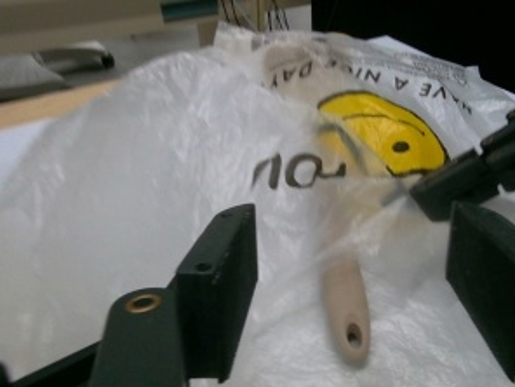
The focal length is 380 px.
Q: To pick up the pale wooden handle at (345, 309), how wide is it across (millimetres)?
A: about 23 mm
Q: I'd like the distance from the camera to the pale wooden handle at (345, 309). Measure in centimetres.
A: about 20.4 cm
